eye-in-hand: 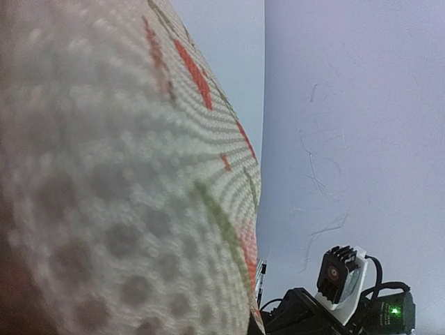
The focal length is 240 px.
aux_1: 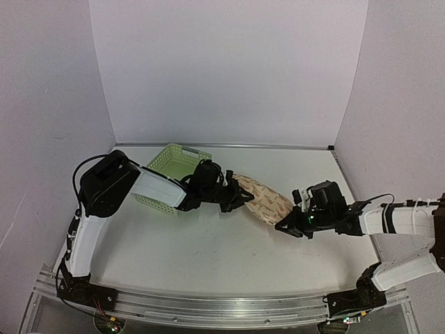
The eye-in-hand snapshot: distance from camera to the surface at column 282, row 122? 533 millimetres
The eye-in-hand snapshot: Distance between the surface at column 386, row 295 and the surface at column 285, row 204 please 368 millimetres
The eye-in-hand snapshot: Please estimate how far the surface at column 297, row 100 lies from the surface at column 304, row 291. 408 millimetres
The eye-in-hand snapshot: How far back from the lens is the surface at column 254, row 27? 384 millimetres
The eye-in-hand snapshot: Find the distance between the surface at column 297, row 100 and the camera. 512 millimetres
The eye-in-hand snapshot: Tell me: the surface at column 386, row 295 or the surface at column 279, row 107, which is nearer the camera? the surface at column 386, row 295
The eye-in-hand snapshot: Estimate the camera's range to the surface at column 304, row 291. 238 millimetres
